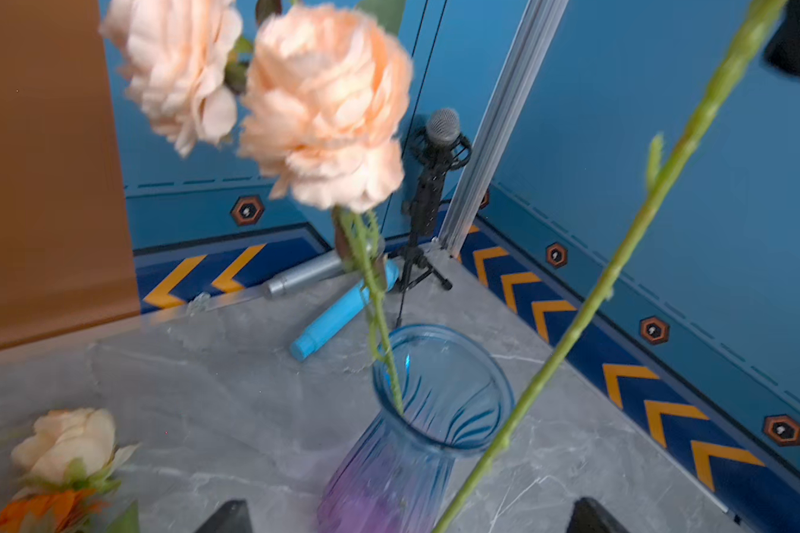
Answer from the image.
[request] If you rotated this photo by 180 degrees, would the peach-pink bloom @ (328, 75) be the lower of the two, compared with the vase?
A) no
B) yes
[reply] B) yes
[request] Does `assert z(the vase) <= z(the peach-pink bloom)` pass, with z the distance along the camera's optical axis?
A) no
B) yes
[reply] A) no
